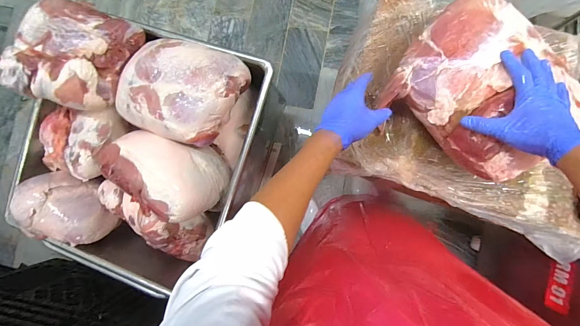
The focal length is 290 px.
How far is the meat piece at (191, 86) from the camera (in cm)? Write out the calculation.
Opposite edges: (122, 70), (232, 107)
Actual size ≈ 28.4 cm
Apparent size = √((232 - 122)² + (107 - 70)²) = 116 px
Depth = focal length × actual size / apparent size = 290 × 28.4 / 116 = 71.0 cm
